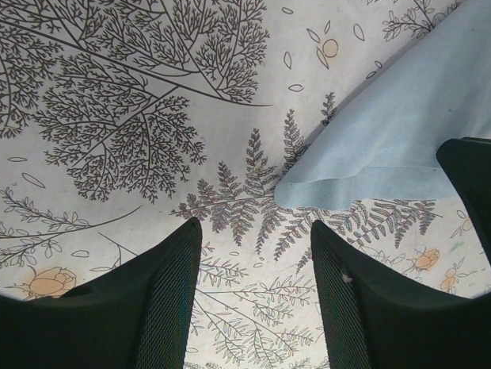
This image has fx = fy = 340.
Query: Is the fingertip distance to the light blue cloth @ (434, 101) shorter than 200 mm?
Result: Yep.
